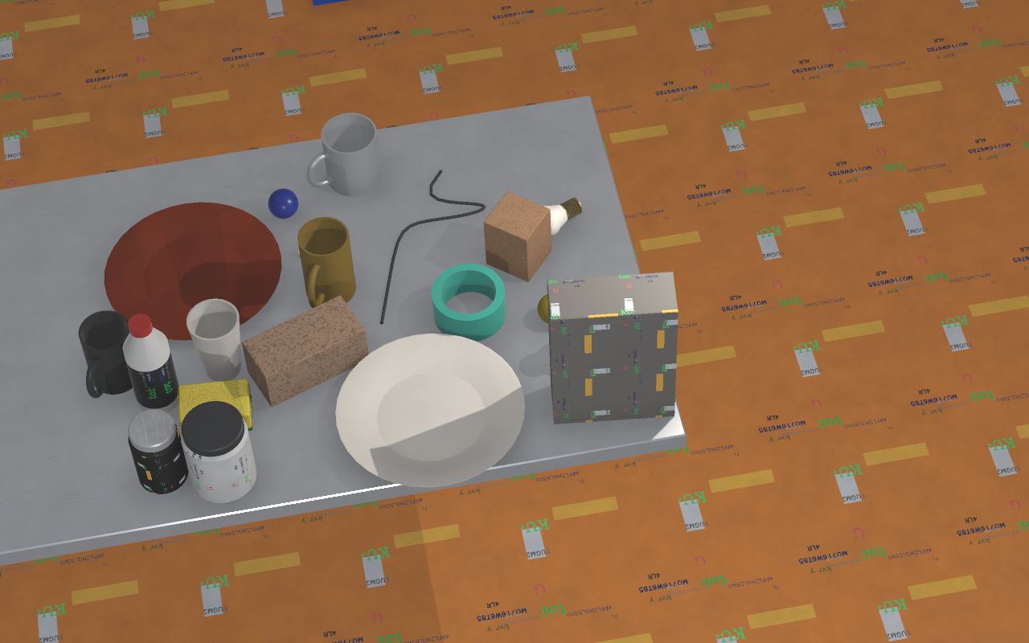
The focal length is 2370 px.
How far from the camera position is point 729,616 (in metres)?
4.001

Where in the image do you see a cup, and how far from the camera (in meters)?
[216,337], 3.112 meters

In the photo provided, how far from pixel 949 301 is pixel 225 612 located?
144.8 cm

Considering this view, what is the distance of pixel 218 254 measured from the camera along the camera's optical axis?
10.932 feet

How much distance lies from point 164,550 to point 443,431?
1.141 metres

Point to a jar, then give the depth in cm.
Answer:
(157, 452), 301.8 cm

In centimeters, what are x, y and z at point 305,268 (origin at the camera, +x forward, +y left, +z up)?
(322.4, 28.4, 7.3)

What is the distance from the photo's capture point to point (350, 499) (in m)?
3.095

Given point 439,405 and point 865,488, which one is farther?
point 865,488

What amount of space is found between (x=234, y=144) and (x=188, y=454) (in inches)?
69.79

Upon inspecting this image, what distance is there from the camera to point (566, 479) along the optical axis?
13.722 ft

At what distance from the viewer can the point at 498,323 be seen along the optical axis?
322.5 centimetres

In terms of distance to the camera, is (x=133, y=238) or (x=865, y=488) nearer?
(x=133, y=238)

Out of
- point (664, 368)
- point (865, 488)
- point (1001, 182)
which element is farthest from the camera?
point (1001, 182)

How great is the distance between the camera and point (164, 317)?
3260mm

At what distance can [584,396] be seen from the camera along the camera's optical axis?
3.093m

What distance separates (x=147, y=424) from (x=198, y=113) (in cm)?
181.8

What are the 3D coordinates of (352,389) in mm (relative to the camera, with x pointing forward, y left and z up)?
(3164, 216, -90)

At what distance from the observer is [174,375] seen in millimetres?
3140
